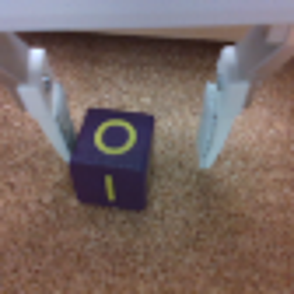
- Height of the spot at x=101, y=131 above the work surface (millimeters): 34
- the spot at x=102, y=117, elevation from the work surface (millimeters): 34
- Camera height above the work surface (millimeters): 161
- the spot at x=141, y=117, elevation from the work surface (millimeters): 34
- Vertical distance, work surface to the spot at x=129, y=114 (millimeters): 34
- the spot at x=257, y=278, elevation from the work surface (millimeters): 0
